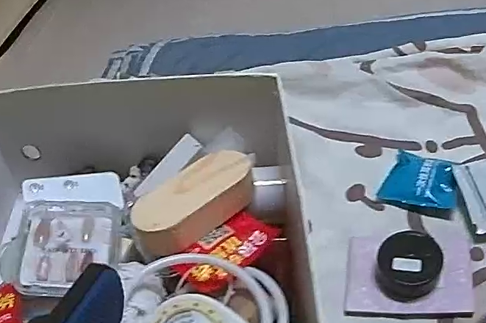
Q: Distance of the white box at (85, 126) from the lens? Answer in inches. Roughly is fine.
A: 13
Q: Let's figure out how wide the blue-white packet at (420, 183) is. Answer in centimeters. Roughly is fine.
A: 6
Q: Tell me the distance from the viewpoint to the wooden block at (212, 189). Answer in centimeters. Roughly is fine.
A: 29
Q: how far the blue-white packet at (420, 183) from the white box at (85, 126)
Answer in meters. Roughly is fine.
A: 0.28
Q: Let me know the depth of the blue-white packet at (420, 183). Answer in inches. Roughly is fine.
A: 14
